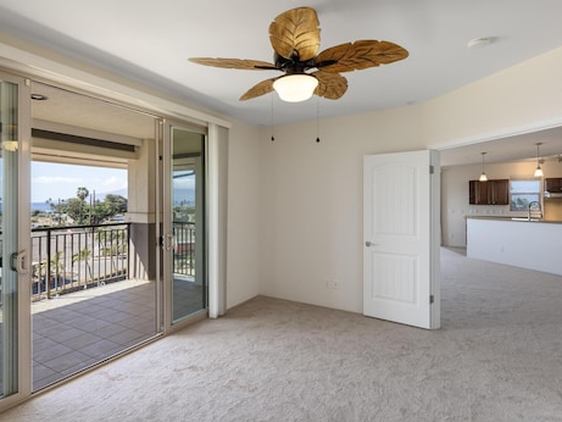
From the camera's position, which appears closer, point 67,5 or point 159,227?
point 67,5

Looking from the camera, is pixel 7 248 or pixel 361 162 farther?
pixel 361 162

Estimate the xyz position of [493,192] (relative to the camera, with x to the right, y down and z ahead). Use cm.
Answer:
(610, -56, 991)

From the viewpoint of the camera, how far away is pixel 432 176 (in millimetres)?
3798

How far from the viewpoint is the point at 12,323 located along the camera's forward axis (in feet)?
7.54

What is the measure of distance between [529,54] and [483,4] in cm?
97

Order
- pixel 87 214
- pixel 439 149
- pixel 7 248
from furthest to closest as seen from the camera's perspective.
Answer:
pixel 87 214 → pixel 439 149 → pixel 7 248

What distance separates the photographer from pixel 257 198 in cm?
497

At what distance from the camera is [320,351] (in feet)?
10.7

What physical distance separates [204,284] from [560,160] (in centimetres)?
932

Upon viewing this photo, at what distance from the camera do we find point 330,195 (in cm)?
452

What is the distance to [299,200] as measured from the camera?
4742mm

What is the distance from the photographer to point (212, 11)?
75.2 inches

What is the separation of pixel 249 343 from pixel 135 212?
3759 mm

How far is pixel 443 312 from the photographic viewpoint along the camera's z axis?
4.44 m

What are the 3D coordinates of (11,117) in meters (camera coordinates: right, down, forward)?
(-1.88, -0.65, 2.24)

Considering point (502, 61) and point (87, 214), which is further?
point (87, 214)

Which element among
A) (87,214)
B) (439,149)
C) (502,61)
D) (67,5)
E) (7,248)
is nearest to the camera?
(67,5)

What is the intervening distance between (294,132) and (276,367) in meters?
3.05

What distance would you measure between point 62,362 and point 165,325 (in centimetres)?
94

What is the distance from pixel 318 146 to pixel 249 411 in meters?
3.24

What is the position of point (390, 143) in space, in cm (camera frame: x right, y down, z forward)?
(132, -83, 410)

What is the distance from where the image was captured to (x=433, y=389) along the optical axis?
2648mm
